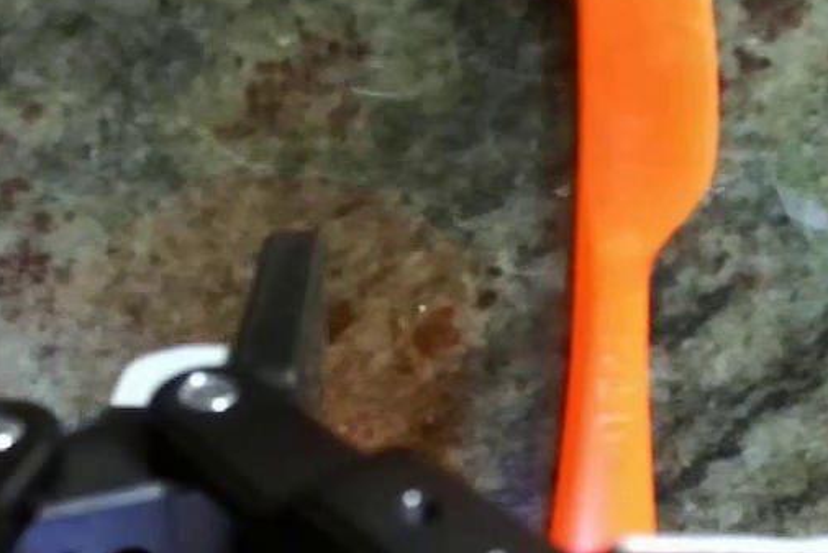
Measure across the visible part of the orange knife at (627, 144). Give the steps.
Real size ≈ 2.3 cm
Edge pixels: (576, 144), (719, 146)
Size in pixels = √((719 - 576)² + (146 - 144)²) = 143 px
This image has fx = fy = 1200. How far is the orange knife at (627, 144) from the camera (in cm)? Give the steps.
Distance = focal length × real size / size in pixels = 1200 × 2.3 / 143 = 19.3 cm
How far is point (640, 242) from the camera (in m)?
0.194
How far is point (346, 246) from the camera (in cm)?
19.3
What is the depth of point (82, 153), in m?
0.183
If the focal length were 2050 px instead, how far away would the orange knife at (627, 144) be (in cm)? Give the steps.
Distance = focal length × real size / size in pixels = 2050 × 2.3 / 143 = 33.0 cm
